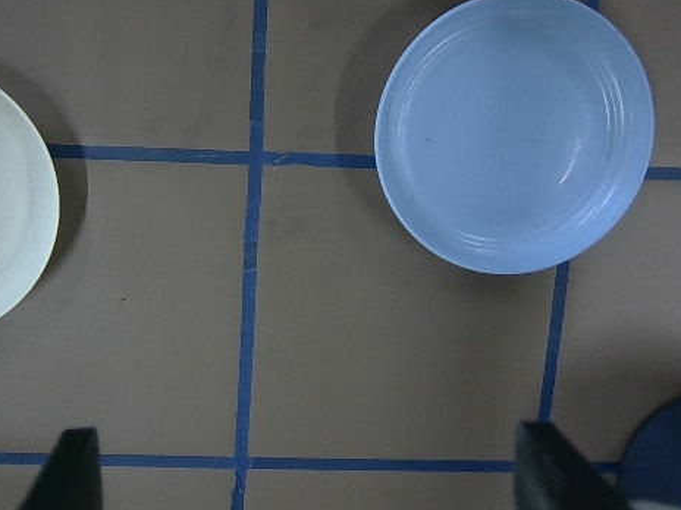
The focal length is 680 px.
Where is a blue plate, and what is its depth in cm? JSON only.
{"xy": [515, 132], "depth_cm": 50.0}
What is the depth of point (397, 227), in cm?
51.2
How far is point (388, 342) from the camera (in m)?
0.53
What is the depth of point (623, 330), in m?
0.53
